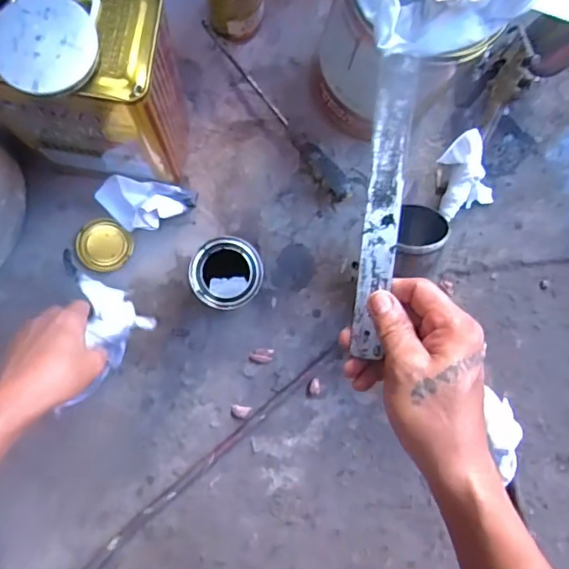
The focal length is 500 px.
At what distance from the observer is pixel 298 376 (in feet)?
2.08

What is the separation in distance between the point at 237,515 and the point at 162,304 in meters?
0.28

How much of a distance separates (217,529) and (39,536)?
0.696 feet

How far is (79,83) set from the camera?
1.239 ft

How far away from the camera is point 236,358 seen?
0.62m

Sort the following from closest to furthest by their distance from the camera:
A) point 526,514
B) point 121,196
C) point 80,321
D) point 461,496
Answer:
point 461,496, point 80,321, point 121,196, point 526,514

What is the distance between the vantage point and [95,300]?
0.55 meters

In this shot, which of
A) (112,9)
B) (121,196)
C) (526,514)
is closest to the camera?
(112,9)

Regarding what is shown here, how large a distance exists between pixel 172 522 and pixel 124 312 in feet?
0.87

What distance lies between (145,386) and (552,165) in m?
0.61

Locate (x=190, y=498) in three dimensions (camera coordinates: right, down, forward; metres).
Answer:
(-0.115, 0.261, 0.613)

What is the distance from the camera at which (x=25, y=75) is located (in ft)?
1.20

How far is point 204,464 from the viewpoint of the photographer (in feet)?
2.03

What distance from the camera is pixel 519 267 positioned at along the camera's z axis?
66.4 centimetres

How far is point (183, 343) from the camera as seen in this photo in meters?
0.62

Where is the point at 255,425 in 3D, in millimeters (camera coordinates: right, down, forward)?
(-36, 177, 630)

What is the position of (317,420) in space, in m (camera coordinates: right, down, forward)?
(0.042, 0.174, 0.639)

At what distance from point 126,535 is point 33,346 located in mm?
291

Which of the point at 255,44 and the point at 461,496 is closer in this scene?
the point at 461,496

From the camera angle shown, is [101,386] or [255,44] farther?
[255,44]

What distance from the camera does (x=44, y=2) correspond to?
37.6cm

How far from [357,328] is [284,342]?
274 millimetres

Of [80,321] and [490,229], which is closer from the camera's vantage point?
[80,321]
